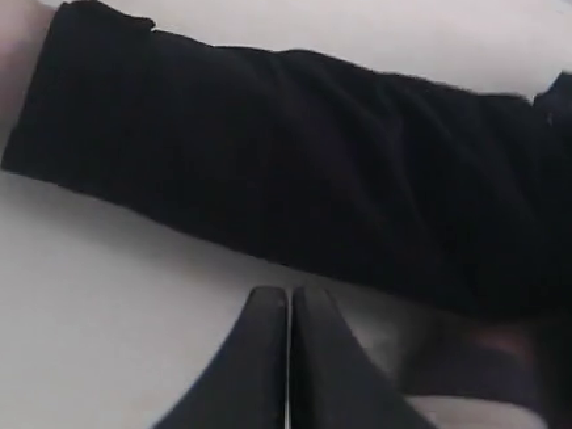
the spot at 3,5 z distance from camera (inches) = 11.1
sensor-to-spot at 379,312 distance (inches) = 17.6
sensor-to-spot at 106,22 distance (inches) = 11.8
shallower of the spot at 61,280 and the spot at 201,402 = spot at 201,402
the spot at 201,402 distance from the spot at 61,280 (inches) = 11.2
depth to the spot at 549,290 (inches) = 16.5
